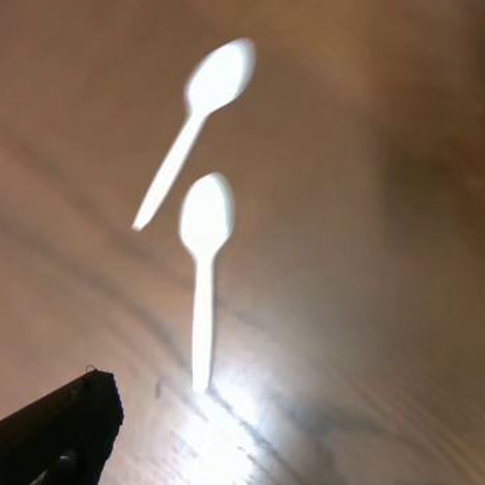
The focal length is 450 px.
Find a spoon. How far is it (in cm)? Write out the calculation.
Location: (208, 205)
Endpoints: (206, 176), (206, 390)
Size in pixels = 390 − 176 = 214 px
Physical size ≈ 17.0 cm
Depth = focal length × physical size / size in pixels = 450 × 17.0 / 214 = 35.7 cm
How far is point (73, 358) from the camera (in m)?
0.359
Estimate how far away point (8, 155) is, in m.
0.374
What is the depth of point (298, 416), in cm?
34.3
